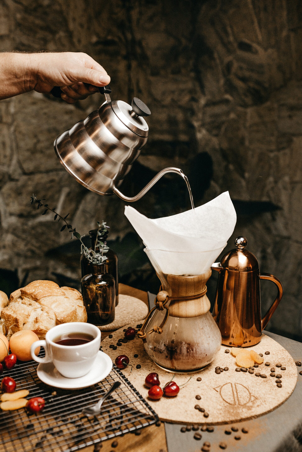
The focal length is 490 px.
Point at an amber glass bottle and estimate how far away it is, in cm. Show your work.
Location: (109, 261)
Opposite edges: (89, 231), (117, 304)
Apparent size = √((117 − 89)² + (304 − 231)²) = 78 px
True size ≈ 17.1 cm
Depth = focal length × true size / apparent size = 490 × 17.1 / 78 = 107.4 cm
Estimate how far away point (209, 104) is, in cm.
137.5
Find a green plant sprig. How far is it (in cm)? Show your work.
Location: (83, 248)
Opposite edges: (31, 196), (106, 257)
Apparent size = √((106 − 31)² + (257 − 196)²) = 97 px
True size ≈ 19.6 cm
Depth = focal length × true size / apparent size = 490 × 19.6 / 97 = 99.0 cm
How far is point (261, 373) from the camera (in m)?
0.794
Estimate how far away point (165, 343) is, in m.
0.773
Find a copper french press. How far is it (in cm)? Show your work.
Location: (241, 297)
Opposite edges: (239, 237), (242, 346)
Apparent size = √((242 − 239)² + (346 − 237)²) = 109 px
True size ≈ 19.6 cm
Depth = focal length × true size / apparent size = 490 × 19.6 / 109 = 88.1 cm
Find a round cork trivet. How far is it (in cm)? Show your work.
Location: (213, 385)
Opposite edges: (102, 350), (293, 389)
Apparent size = √((293 − 102)² + (389 − 350)²) = 195 px
True size ≈ 30.1 cm
Depth = focal length × true size / apparent size = 490 × 30.1 / 195 = 75.6 cm
